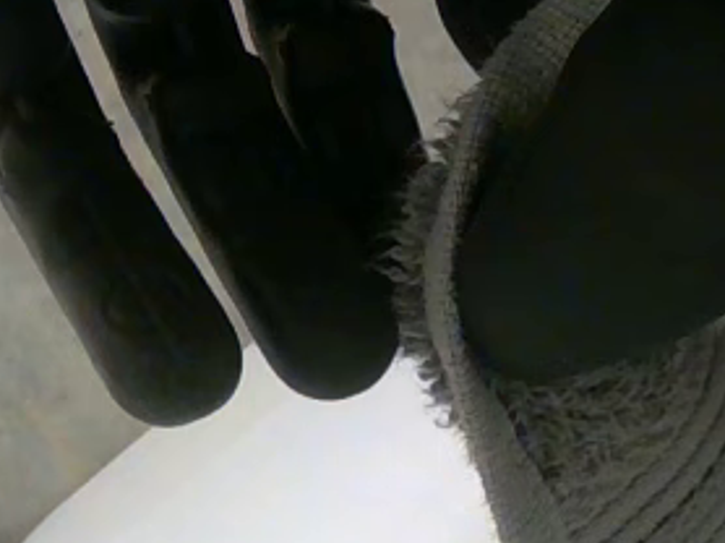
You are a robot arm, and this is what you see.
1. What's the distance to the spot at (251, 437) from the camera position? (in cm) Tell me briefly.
About 58.9 cm.
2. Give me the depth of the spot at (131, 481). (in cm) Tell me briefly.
Close to 66.4 cm.
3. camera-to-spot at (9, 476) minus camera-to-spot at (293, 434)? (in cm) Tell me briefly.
Depth difference is 17.7 cm.
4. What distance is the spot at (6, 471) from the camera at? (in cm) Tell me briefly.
Roughly 72.6 cm.
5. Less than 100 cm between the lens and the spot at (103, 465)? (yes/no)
Yes
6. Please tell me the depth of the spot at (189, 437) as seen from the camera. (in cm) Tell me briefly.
The spot at (189, 437) sits about 66.5 cm away.
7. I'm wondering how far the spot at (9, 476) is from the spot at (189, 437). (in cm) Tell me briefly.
They're about 15.4 cm apart.
